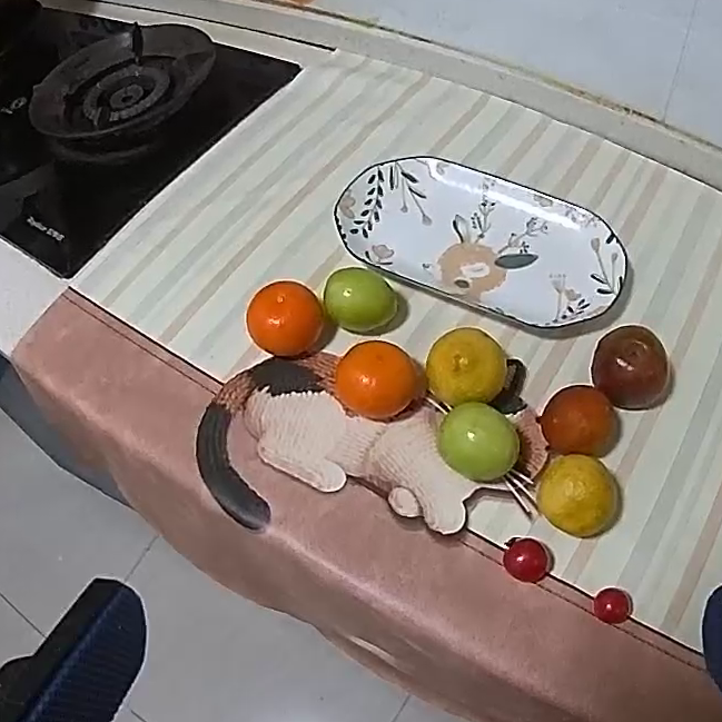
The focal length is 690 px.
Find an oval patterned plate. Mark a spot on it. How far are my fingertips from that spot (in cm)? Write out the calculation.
Where the fingertips would meet: pixel (420, 562), depth ≈ 13.1 cm
Oval patterned plate: pixel (505, 248), depth ≈ 63.3 cm
Ahead = object depth − fingertip depth = 63.3 − 13.1 = 50.2 cm
Right of the fingertips ≈ 7.9 cm
Down from the fingertips ≈ -16.3 cm
Total distance = √(ahead² + right² + down²) = √(50.2² + 7.9² + (-16.3)²) = 53.4 cm
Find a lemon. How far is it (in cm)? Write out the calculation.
Pixel: (580, 494)
Edges: (536, 495), (619, 495)
Apparent size = 619 − 536 = 83 px
Real size ≈ 6.0 cm
Depth = focal length × real size ÷ apparent size = 690 × 6.0 ÷ 83 = 49.9 cm
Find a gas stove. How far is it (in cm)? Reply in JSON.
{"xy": [135, 102], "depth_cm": 74.8}
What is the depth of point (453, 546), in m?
0.50
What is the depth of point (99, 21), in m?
0.90
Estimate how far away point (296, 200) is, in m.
0.68
